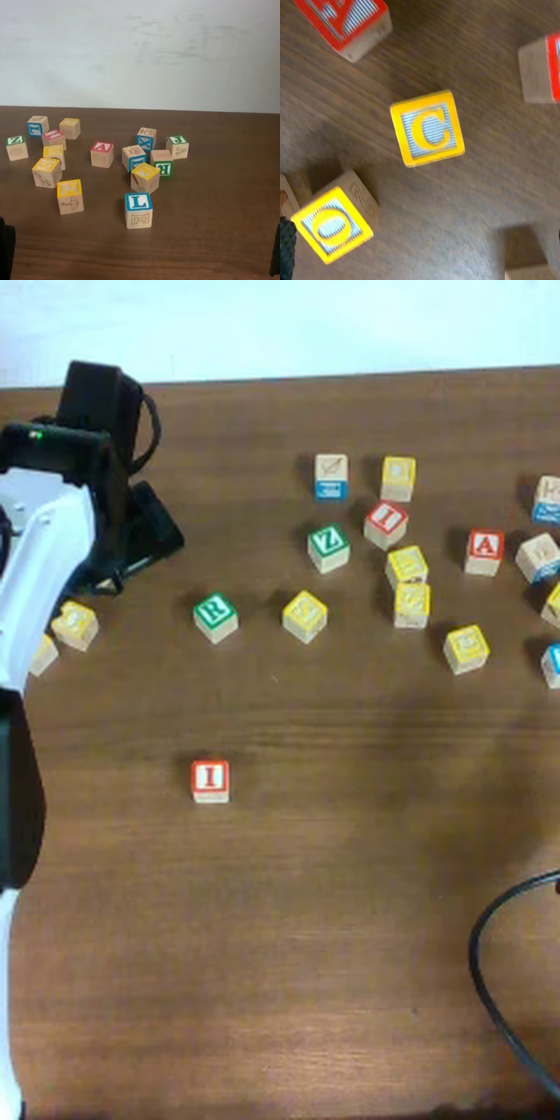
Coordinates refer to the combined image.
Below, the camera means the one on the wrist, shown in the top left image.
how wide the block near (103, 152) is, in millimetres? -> 36 millimetres
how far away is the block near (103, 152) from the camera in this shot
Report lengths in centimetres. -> 40.9 centimetres
